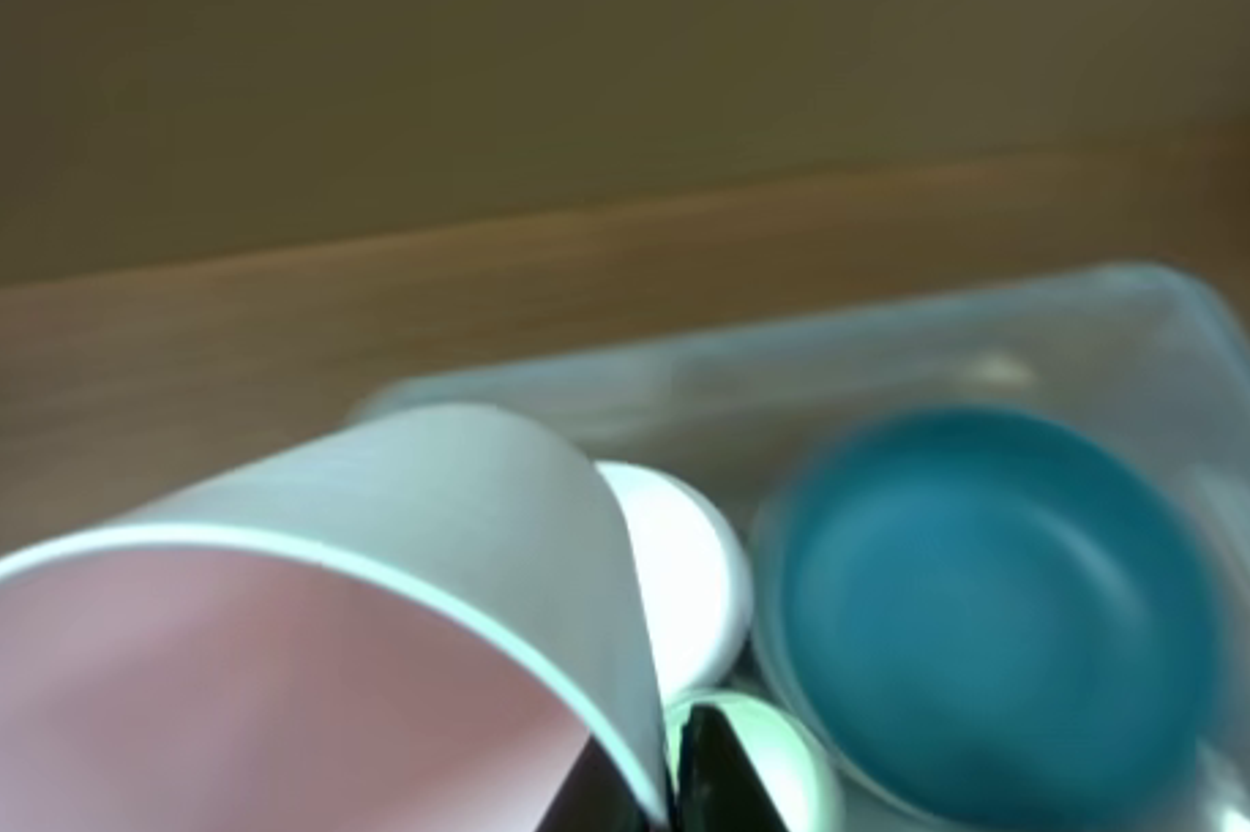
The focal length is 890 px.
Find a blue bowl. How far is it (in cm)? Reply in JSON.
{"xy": [989, 626], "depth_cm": 43.1}
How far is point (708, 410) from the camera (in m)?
0.414
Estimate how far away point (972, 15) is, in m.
0.523
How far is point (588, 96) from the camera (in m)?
0.523
